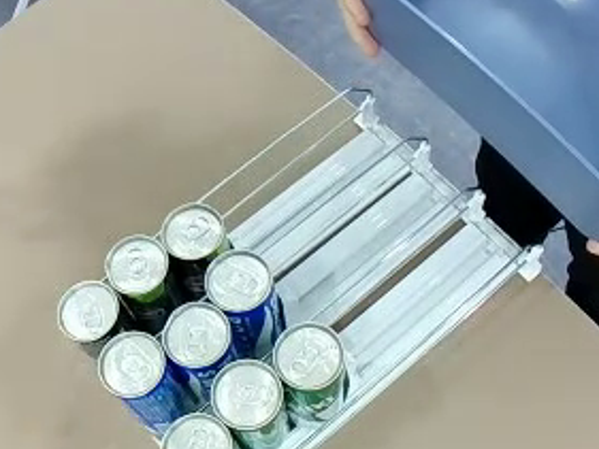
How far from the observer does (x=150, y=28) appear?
883 mm

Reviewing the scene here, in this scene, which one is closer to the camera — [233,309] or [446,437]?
[233,309]

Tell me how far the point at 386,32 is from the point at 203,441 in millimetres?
318

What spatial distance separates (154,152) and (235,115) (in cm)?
9.4

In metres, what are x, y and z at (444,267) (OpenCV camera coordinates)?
(0.137, 0.039, 0.715)

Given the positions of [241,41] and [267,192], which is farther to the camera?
[241,41]

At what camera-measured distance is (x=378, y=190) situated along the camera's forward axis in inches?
29.81

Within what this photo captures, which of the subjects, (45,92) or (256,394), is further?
(45,92)

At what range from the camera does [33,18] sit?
909mm

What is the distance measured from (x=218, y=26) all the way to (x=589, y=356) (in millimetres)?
544

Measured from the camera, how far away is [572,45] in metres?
0.553

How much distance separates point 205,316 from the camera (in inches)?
22.14

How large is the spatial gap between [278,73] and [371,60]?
1.167 m

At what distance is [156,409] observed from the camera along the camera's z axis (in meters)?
0.564

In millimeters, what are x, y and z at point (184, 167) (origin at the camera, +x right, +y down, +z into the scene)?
(-119, -61, 791)

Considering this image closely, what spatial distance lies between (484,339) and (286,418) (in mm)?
201

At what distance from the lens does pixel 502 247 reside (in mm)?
720

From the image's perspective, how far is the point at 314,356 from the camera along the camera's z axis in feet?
1.787

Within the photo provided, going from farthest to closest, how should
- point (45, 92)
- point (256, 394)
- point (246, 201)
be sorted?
point (45, 92) → point (246, 201) → point (256, 394)

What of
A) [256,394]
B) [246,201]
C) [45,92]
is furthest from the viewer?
[45,92]

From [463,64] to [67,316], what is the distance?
0.356 meters

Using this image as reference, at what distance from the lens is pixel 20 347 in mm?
710

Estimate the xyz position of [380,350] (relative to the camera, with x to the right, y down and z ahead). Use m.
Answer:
(0.074, 0.112, 0.683)
